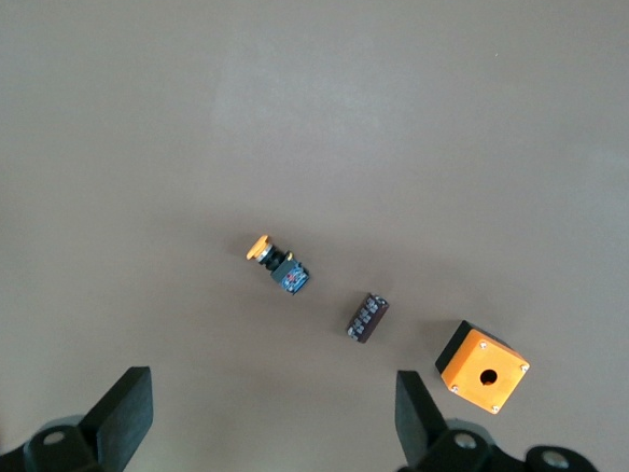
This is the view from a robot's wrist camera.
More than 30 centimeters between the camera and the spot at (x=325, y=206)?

yes

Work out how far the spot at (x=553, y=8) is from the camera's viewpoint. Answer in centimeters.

49.6 centimeters from the camera.

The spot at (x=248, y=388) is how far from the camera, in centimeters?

58.9 centimeters, roughly.

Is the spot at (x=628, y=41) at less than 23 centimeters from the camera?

no

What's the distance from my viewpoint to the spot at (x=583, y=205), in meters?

Somewhere near 0.537 meters.

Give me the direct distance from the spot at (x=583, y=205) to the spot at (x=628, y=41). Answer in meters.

Somewhere around 0.200 meters.

